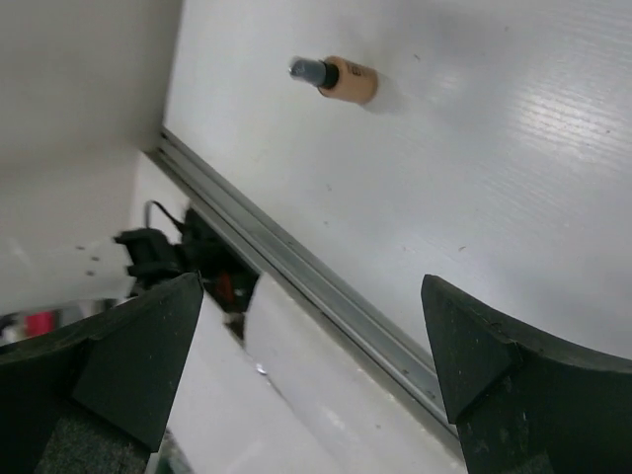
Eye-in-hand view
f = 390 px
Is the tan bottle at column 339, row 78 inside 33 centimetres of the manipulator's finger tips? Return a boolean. True
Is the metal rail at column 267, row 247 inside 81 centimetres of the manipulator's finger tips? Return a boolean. True
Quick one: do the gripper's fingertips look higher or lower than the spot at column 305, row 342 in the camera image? Higher
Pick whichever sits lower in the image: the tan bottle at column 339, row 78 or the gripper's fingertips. The gripper's fingertips
